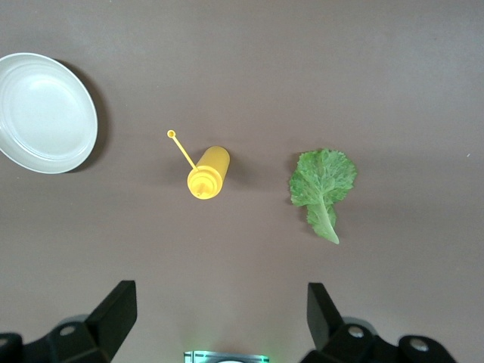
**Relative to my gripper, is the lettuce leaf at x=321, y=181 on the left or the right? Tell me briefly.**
Confirmed: right.

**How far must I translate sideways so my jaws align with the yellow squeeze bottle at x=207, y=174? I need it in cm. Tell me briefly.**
Best guess: 4 cm to the left.

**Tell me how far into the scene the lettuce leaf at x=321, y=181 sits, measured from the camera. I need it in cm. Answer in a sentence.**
The depth is 51 cm.

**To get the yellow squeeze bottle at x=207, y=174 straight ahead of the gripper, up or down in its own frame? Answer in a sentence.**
Move up.

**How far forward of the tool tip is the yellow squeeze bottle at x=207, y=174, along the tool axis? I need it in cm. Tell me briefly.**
Approx. 23 cm.

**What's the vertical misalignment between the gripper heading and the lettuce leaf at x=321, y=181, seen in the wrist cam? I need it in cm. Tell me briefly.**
Looks like 2 cm up.

